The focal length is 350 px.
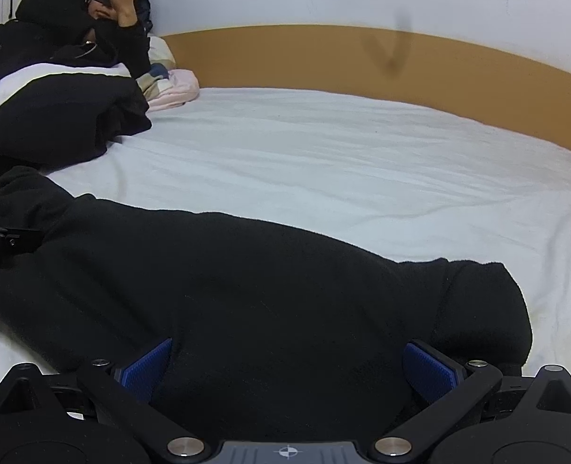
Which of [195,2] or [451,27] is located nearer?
[451,27]

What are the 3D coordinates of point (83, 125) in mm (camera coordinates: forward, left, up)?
(465, 314, 172)

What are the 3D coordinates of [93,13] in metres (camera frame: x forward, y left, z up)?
(0.694, 0.506, 0.588)

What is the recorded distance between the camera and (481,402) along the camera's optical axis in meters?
0.068

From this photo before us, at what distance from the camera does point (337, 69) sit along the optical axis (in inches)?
29.34

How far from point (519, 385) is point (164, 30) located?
1.229 meters

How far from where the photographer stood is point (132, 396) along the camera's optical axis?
72 millimetres

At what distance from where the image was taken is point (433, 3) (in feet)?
1.979

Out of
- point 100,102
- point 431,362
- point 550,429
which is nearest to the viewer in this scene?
point 550,429

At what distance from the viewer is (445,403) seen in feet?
0.223

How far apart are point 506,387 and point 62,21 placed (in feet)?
3.496

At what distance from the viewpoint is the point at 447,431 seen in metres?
0.058

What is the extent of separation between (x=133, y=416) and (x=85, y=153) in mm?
542

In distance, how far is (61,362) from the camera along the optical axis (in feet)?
0.422

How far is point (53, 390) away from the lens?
7.2cm

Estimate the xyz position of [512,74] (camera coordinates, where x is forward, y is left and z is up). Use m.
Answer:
(0.560, -0.457, 0.338)

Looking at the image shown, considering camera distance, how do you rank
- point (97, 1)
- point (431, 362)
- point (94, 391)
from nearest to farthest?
point (94, 391), point (431, 362), point (97, 1)

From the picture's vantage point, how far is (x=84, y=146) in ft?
1.585

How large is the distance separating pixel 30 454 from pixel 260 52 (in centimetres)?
92.5

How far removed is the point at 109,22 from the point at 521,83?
0.946 metres

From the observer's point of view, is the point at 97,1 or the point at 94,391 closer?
the point at 94,391

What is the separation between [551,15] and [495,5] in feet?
0.425

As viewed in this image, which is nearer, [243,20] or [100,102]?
[100,102]
